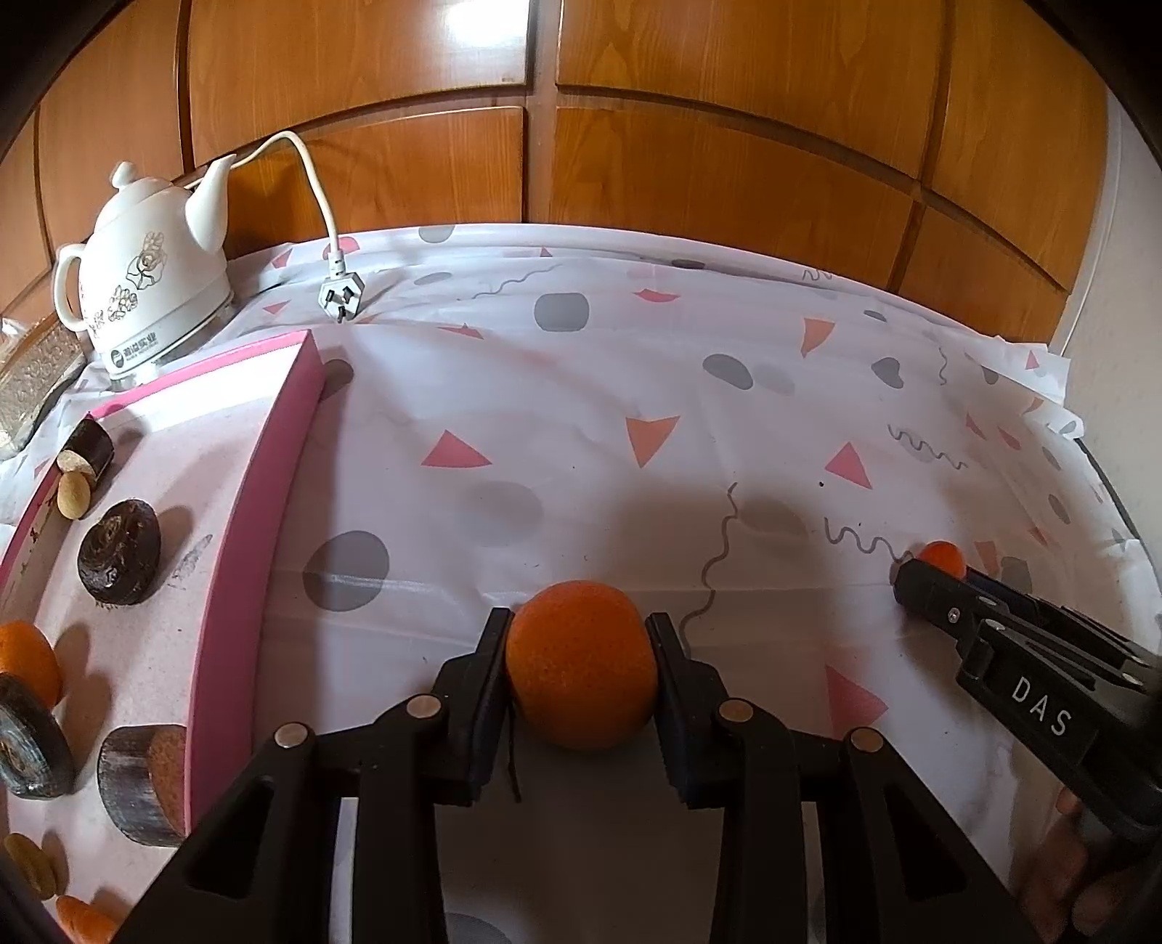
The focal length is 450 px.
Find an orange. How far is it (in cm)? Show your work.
Position in the image: (579, 653)
Endpoints: (511, 684), (651, 647)
Apparent size = sqrt((651 - 511)^2 + (684 - 647)^2) = 145 px
Physical size ≈ 3.1 cm
Depth = focal length * physical size / apparent size = 450 * 3.1 / 145 = 9.6 cm
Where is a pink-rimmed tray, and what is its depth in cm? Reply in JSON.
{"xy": [208, 441], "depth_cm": 16.5}
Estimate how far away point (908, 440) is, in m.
0.219
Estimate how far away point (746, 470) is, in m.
0.183
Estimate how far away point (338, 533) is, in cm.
13.7
